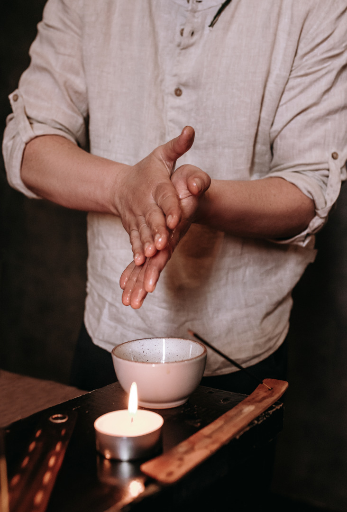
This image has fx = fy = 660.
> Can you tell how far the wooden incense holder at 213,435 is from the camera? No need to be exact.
61cm
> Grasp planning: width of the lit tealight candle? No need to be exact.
6cm
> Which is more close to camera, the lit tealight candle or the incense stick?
the lit tealight candle
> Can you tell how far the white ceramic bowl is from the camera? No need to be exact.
65cm
